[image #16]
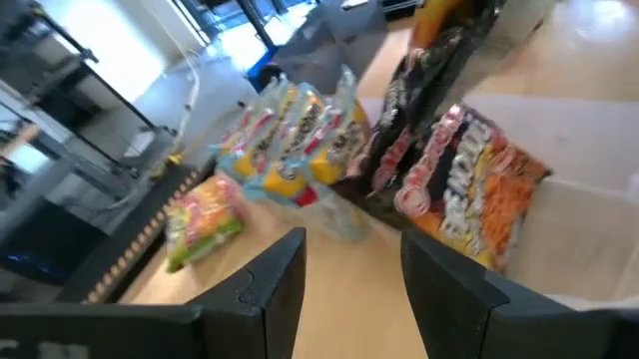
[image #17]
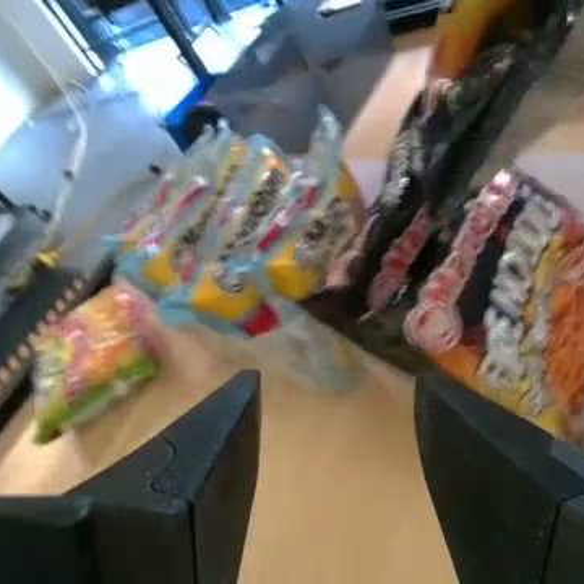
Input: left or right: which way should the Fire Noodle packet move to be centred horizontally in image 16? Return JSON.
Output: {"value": "left"}
